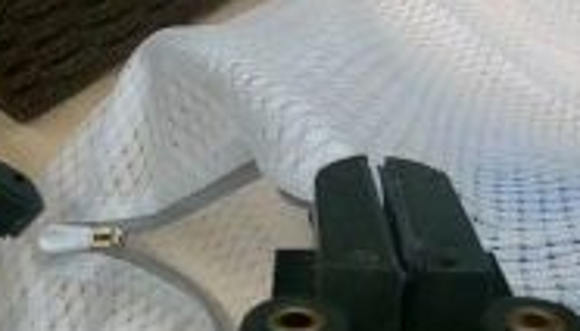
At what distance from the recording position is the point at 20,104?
30.6 cm

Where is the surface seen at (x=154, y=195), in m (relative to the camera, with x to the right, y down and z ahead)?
(-0.051, 0.011, 0.258)

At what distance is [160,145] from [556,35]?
0.647ft

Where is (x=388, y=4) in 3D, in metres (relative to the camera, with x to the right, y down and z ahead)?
(0.050, -0.080, 0.338)

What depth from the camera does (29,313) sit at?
0.790ft

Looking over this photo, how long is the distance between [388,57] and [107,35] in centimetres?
13.0

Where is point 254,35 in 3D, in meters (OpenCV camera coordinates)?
(-0.017, -0.063, 0.333)

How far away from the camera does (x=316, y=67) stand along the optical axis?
30.7 cm

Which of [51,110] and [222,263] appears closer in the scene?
[222,263]

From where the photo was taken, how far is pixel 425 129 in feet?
0.92

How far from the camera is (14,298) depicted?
24.5 centimetres

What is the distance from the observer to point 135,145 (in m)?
0.26

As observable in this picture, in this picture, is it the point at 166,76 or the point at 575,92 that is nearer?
the point at 166,76

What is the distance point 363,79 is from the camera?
0.30 metres

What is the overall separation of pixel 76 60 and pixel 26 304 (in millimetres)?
118

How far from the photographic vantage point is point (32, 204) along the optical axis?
0.701 ft

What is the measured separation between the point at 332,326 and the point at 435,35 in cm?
27.3

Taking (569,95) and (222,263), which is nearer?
(222,263)

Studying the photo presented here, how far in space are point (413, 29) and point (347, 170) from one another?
0.773ft

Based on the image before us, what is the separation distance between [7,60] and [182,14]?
8.8 cm

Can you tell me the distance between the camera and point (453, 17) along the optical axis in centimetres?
33.1
